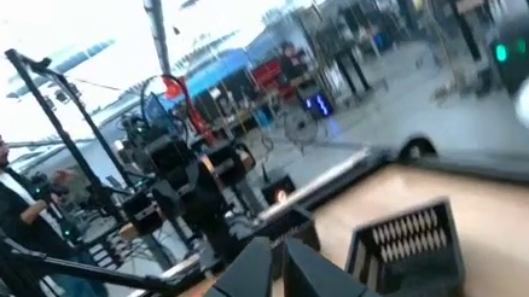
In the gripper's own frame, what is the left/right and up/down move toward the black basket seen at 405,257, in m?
right 0.180 and down 0.182
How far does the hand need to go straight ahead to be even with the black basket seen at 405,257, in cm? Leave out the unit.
31.1
